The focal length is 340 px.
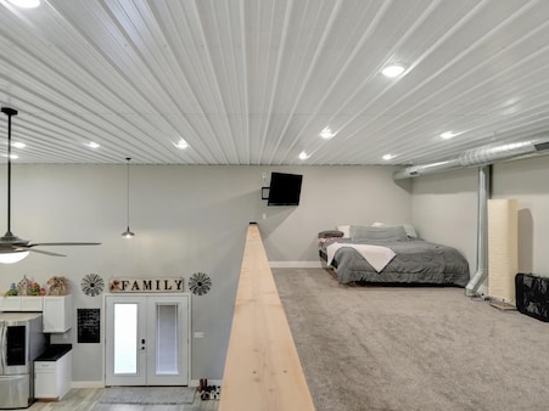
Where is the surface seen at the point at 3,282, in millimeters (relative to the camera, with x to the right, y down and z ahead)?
(-5174, 1476, 6280)

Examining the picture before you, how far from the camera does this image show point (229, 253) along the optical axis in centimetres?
668

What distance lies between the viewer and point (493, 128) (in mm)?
3624

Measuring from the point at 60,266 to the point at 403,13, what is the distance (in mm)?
6986

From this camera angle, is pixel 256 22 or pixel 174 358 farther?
pixel 174 358

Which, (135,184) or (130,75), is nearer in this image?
(130,75)

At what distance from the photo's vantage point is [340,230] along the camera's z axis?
666cm

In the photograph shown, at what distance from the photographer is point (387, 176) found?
699 cm

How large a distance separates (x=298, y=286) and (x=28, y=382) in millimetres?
4960

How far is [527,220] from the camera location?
4.23 metres

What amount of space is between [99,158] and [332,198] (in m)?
4.35

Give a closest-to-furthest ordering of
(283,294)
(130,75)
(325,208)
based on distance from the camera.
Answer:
(130,75) → (283,294) → (325,208)

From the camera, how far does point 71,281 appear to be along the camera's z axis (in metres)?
6.38

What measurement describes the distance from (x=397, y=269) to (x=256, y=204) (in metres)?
2.94

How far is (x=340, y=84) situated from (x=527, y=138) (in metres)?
2.49

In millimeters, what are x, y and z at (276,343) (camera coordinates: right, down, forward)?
(7, 460, 1130)

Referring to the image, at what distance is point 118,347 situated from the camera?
251 inches

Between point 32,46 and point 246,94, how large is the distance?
132 centimetres

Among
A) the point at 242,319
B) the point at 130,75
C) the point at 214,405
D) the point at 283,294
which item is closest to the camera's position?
the point at 242,319

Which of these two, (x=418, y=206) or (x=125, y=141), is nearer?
(x=125, y=141)

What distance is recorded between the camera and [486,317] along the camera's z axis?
3797mm

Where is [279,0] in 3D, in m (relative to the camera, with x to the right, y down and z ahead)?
(0.02, -0.84, 1.44)

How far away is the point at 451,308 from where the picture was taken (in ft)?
13.4
